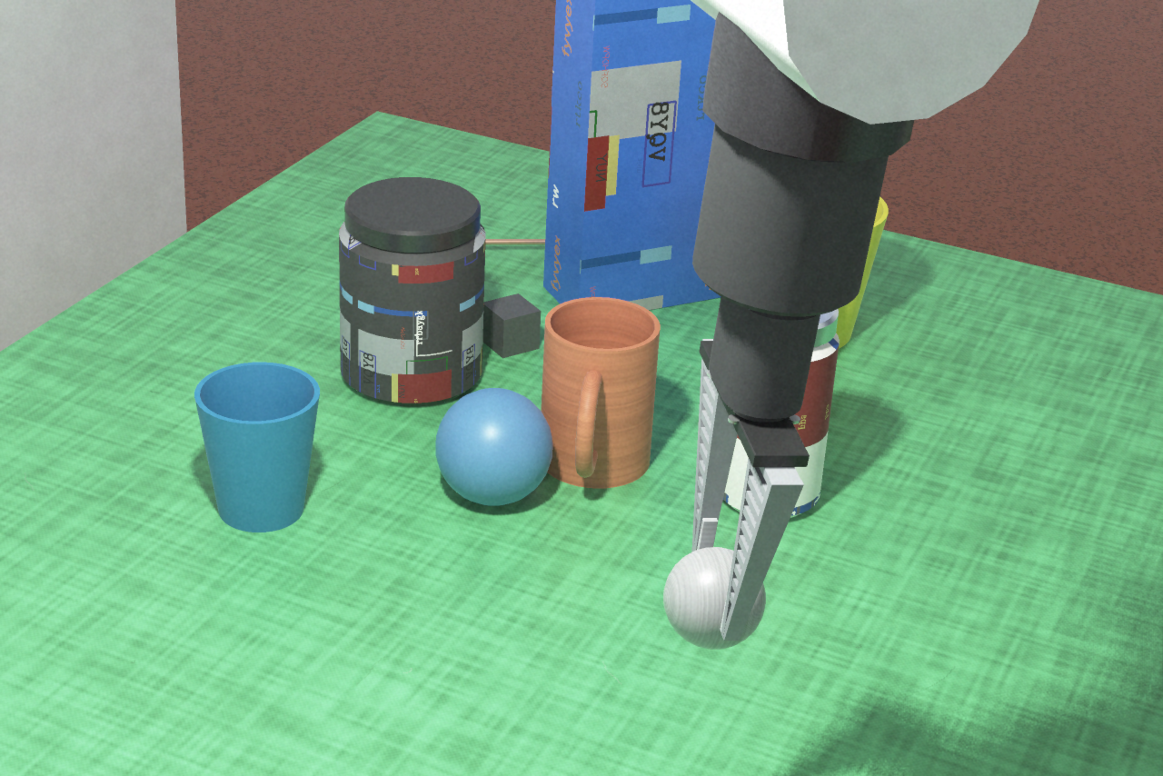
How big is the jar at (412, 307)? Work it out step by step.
True size ≈ 14.0 cm
Opposite edges: (412, 177), (412, 405)
Size in the image = 405 − 177 = 228 px
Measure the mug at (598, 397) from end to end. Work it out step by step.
True size ≈ 11.2 cm
Opposite edges: (594, 487), (603, 297)
Size in the image = √((603 − 594)² + (487 − 297)²) = 190 px
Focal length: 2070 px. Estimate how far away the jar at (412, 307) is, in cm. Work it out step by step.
Depth = focal length × true size / size in the image = 2070 × 14.0 / 228 = 127.1 cm
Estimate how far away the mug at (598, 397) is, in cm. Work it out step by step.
Depth = focal length × true size / size in the image = 2070 × 11.2 / 190 = 122.0 cm
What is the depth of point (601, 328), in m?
1.222
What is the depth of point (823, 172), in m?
0.730
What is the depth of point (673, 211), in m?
1.370
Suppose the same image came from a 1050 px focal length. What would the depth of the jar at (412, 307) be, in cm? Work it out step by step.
Depth = focal length × true size / size in the image = 1050 × 14.0 / 228 = 64.5 cm
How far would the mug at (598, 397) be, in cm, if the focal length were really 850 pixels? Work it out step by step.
Depth = focal length × true size / size in the image = 850 × 11.2 / 190 = 50.1 cm
